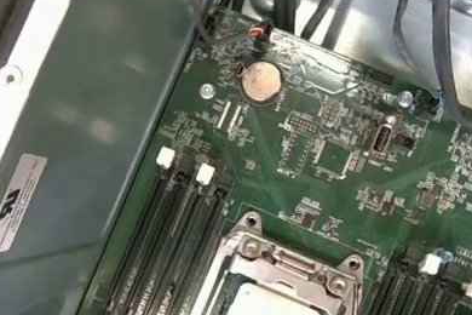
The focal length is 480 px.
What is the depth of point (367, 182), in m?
0.24
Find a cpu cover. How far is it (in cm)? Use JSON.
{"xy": [339, 282], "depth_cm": 23.3}
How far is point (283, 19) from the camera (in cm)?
25.6
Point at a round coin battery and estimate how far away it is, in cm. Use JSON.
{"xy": [260, 78], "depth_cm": 24.0}
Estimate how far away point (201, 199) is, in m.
0.24
